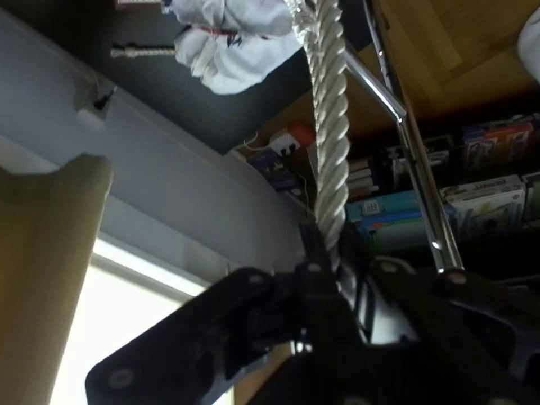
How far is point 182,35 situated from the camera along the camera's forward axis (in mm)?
863

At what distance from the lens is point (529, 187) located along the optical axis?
1.498m

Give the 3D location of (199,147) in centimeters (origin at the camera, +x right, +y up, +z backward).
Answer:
(-26.9, 20.9, -155.9)

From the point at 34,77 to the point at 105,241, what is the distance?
0.515 meters

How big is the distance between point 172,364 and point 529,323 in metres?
0.087

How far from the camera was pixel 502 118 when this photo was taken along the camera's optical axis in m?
1.661

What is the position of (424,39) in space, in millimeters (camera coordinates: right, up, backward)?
(510, 542, -1397)

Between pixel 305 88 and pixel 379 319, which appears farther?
pixel 305 88

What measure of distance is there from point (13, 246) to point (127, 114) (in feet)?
2.263

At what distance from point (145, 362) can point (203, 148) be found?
1533mm

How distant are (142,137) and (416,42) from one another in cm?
95.9

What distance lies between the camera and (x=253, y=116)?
3.455 ft

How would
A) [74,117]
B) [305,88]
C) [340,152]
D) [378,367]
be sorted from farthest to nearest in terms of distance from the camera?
1. [74,117]
2. [305,88]
3. [340,152]
4. [378,367]

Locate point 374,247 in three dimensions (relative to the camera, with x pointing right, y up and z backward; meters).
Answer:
(0.400, -0.174, -1.600)

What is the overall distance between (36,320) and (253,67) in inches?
24.41

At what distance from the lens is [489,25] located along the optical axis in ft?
4.525

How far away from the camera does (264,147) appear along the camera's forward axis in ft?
5.610

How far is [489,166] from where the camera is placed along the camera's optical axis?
1.655 meters

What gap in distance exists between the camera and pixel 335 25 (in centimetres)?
17.1

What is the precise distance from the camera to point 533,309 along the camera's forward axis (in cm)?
11.0

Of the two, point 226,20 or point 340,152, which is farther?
point 226,20

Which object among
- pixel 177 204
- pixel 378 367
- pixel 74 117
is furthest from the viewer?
pixel 177 204

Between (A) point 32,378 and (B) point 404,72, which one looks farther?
(B) point 404,72
